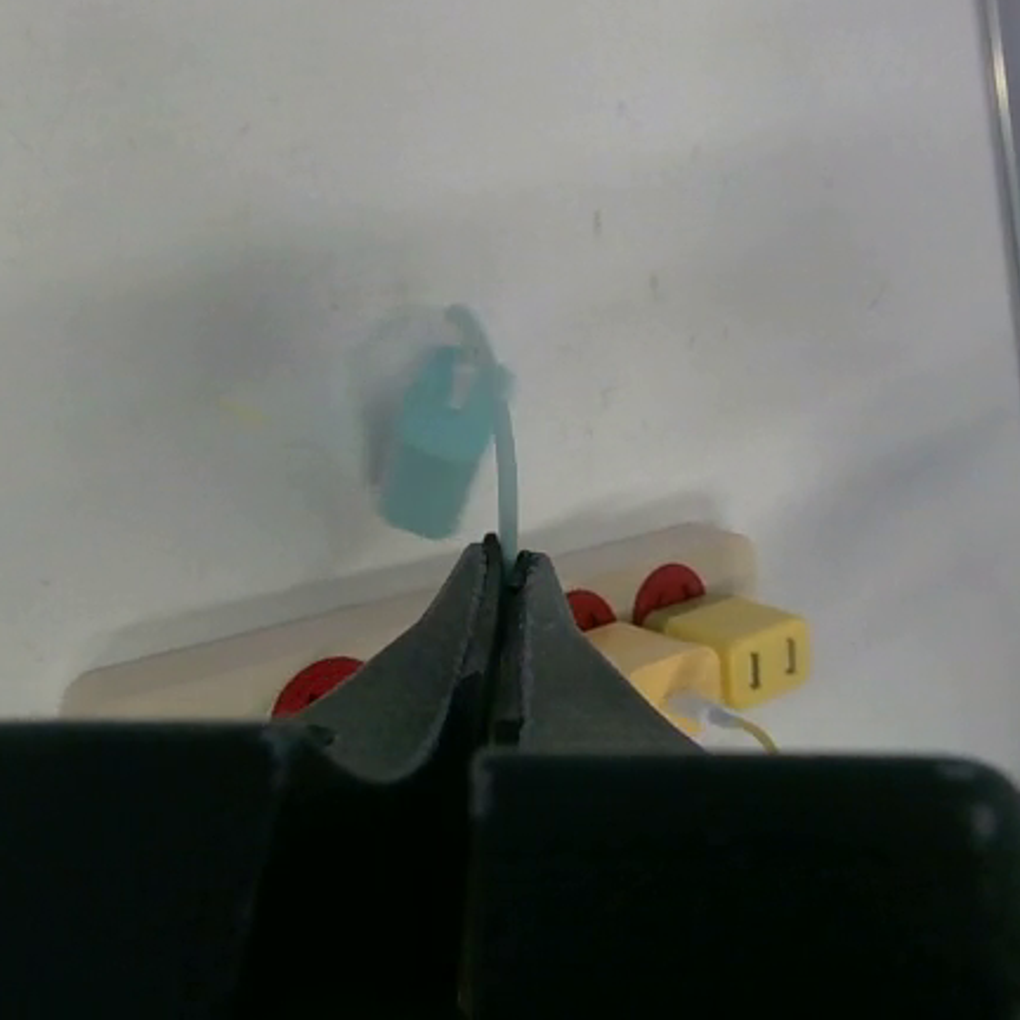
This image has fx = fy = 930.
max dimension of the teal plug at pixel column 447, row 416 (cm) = 6.6
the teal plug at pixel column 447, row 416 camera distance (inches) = 11.7
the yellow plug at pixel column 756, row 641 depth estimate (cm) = 30.4
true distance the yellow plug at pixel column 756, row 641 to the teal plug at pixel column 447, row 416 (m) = 0.125
